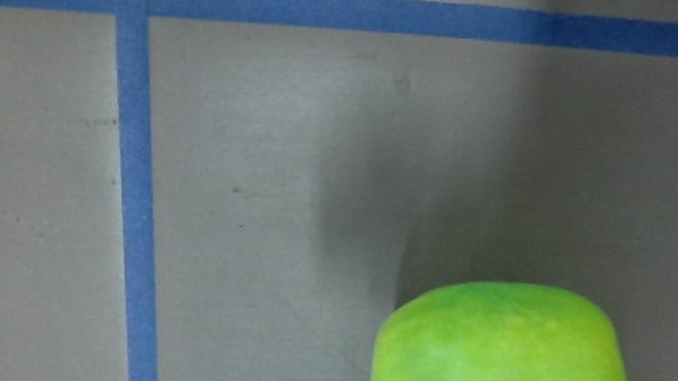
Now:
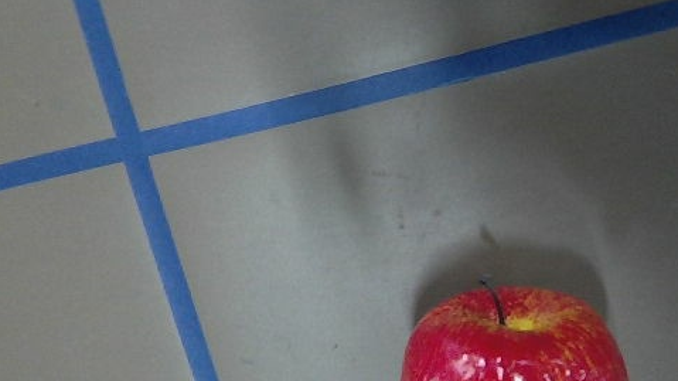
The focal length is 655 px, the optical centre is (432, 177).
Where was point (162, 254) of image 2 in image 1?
out of view
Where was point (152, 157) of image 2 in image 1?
out of view
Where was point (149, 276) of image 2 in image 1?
out of view
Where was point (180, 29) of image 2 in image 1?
out of view
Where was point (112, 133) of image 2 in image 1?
out of view
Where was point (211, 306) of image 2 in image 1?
out of view
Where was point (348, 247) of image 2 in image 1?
out of view
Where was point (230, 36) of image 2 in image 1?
out of view
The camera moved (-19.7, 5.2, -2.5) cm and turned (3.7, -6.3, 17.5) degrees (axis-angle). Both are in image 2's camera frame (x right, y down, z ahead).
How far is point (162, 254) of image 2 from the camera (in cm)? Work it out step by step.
Same point in image 1: out of view, so can't triangulate
Depth ≈ 26.1 cm
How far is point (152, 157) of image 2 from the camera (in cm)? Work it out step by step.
Same point in image 1: out of view, so can't triangulate
Depth ≈ 25.4 cm
